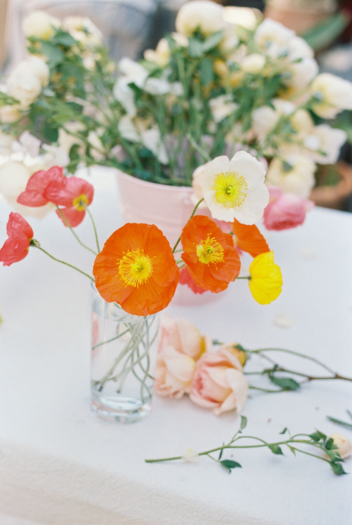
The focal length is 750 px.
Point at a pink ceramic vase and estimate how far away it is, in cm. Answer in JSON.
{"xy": [162, 216], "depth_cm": 108.4}
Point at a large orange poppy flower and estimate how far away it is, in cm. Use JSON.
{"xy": [137, 269], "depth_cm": 74.1}
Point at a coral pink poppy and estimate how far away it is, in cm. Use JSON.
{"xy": [209, 254], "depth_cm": 74.8}
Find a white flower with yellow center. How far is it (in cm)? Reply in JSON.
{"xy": [235, 188], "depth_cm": 75.6}
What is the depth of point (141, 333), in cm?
85.2
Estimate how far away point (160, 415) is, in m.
0.925
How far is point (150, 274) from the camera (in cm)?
73.8
